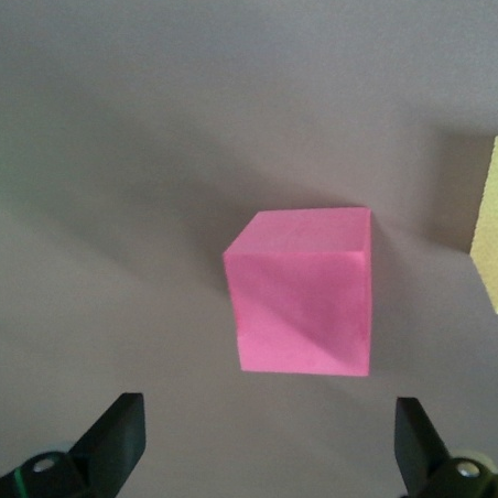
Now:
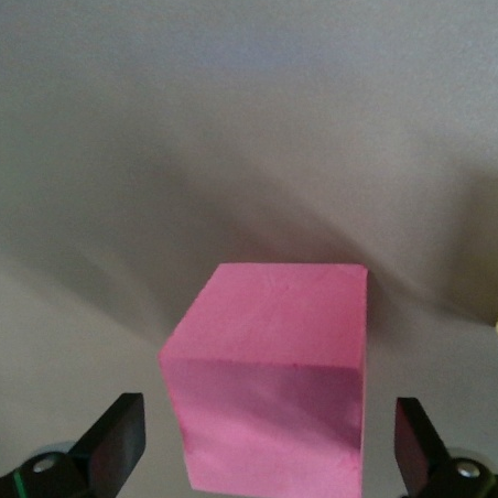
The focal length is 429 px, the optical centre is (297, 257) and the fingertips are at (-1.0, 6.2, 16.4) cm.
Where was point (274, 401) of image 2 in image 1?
[305, 286]
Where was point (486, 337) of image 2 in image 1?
[463, 262]
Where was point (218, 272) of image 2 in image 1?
[258, 215]
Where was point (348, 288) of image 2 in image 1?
[356, 217]
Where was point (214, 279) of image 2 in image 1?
[255, 218]
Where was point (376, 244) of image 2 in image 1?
[375, 190]
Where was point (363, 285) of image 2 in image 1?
[367, 216]
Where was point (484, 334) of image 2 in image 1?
[461, 260]
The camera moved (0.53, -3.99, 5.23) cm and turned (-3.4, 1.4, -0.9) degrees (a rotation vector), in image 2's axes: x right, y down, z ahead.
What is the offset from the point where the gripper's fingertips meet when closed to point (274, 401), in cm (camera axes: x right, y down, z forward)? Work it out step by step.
Match in image 1: (305, 286)
Lens distortion: small
Corrected for the turn = (305, 286) rotated by (3.4, -1.4, 0.9) degrees = (294, 261)
Shift in y = 261 - 401 = -140 px
Pixels from centre = 261 - 257 = 4 px
Depth = (focal length * move down - pixels from centre * move ahead) / shift = (429 * (-3.99) - 4 * 5.23) / (-140) = (-1711.71 - 20.92) / (-140) = -1732.63 / (-140) = 12.4 cm
Right of the camera = (x - centre x) * depth / focal length = (274 - 297) * 12.4 / 429 = -0.7 cm
Down from the camera = (y - centre y) * depth / focal length = (401 - 257) * 12.4 / 429 = 4.2 cm
Offset = (right, down, depth) - fingertips = (-0.7, 4.2, 12.4) - (-1.0, 6.2, 16.4) = (0.3, -2.0, -4.0) cm
Is that point where the fingertips would close? no
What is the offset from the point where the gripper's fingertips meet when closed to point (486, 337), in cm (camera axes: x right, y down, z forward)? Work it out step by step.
Match in image 1: (463, 262)
Lens distortion: small
Corrected for the turn = (463, 262) rotated by (3.4, -1.4, 0.9) degrees = (451, 239)
Shift in y = 239 - 337 = -98 px
Pixels from centre = 239 - 257 = -18 px
Depth = (focal length * move down - pixels from centre * move ahead) / shift = (429 * (-3.99) - (-18) * 5.23) / (-98) = (-1711.71 - (-94.14)) / (-98) = -1617.57 / (-98) = 16.5 cm
Right of the camera = (x - centre x) * depth / focal length = (486 - 297) * 16.5 / 429 = 7.3 cm
Down from the camera = (y - centre y) * depth / focal length = (337 - 257) * 16.5 / 429 = 3.1 cm
Offset = (right, down, depth) - fingertips = (7.3, 3.1, 16.5) - (-1.0, 6.2, 16.4) = (8.3, -3.1, 0.1) cm
Is that point where the fingertips would close? no
